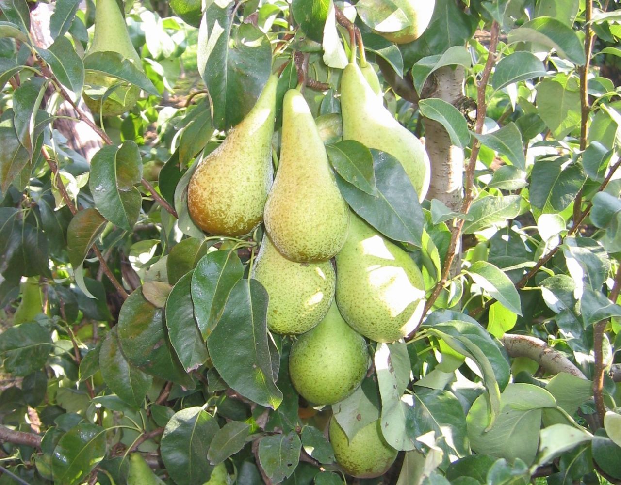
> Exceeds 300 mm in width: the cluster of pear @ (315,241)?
No
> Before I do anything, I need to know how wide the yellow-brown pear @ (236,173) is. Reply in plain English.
The yellow-brown pear @ (236,173) has a width of 53 mm.
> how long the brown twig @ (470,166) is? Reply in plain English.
From one end to the other, the brown twig @ (470,166) is roughly 262 mm.
